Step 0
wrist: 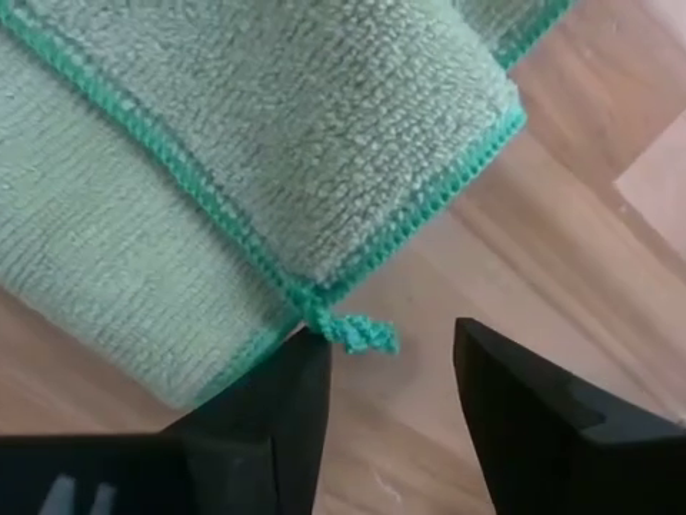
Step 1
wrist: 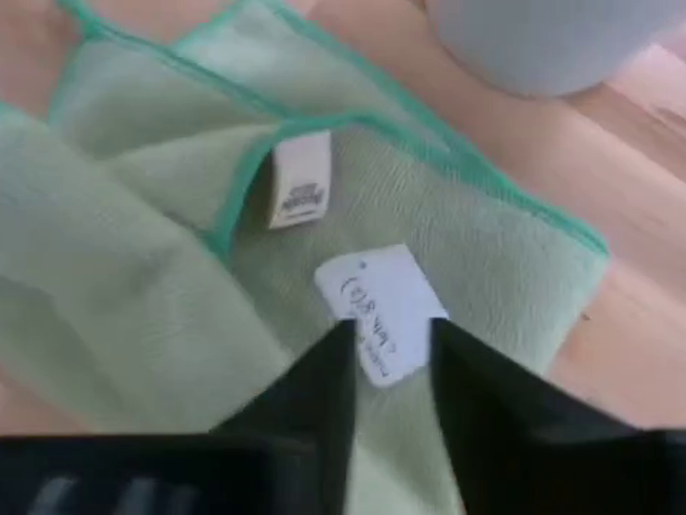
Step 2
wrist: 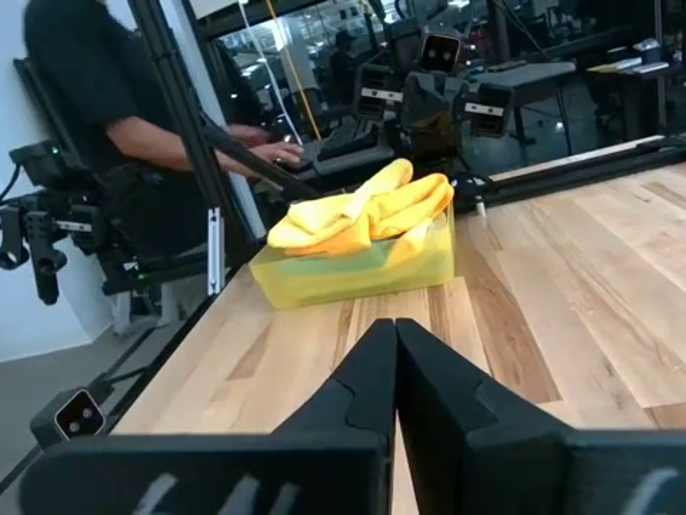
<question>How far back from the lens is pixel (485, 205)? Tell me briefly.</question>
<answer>Seen from the camera, pixel (485, 205) lies at a depth of 0.74m.</answer>
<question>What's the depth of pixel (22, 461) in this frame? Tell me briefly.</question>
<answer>The estimated depth of pixel (22, 461) from the camera is 1.98m.</answer>
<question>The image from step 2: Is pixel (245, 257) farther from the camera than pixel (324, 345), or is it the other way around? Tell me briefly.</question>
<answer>For pixel (245, 257) versus pixel (324, 345), the deeper object is pixel (245, 257).</answer>
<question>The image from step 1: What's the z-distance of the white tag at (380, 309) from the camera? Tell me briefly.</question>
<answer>Looking through the camera, the white tag at (380, 309) is about 0.18m away.</answer>
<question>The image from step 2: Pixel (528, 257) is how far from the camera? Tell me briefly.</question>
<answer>Looking through the camera, pixel (528, 257) is about 0.54m away.</answer>
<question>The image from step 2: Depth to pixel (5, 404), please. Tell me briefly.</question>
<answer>The distance between the lens and pixel (5, 404) is 2.54m.</answer>
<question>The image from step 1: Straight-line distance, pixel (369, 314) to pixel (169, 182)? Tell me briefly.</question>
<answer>A string stretched from pixel (369, 314) to pixel (169, 182) would measure 0.09m.</answer>
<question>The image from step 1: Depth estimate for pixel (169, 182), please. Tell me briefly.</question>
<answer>The camera sees pixel (169, 182) at a depth of 0.18m.</answer>
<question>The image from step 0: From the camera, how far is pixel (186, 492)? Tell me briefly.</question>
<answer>The range from the camera to pixel (186, 492) is 0.04m.</answer>
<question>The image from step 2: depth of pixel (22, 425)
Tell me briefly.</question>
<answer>The z-distance from the camera to pixel (22, 425) is 2.27m.</answer>
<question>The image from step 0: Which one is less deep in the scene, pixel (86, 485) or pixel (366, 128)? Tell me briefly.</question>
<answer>Of pixel (86, 485) and pixel (366, 128), the one in front from the camera's view is pixel (86, 485).</answer>
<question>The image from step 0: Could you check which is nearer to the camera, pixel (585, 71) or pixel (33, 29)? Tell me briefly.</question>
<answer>Comparing pixel (585, 71) and pixel (33, 29), the smaller distance from the camera belongs to pixel (33, 29).</answer>
